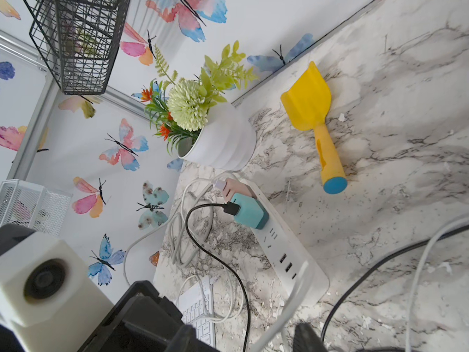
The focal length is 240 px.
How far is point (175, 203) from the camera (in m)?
0.75
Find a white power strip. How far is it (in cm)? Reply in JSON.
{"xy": [287, 253], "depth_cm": 28.8}
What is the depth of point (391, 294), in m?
0.21
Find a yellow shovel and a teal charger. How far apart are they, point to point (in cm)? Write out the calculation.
Yellow shovel: at (305, 100), depth ≈ 36.0 cm
Teal charger: at (251, 215), depth ≈ 31.8 cm
Offset across the image ≈ 18.1 cm
Depth offset = 36.0 - 31.8 = 4.2 cm
Distance = √(offset across the image² + depth offset²) = √(18.1² + 4.2²) = 18.6 cm
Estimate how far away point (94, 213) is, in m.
0.71
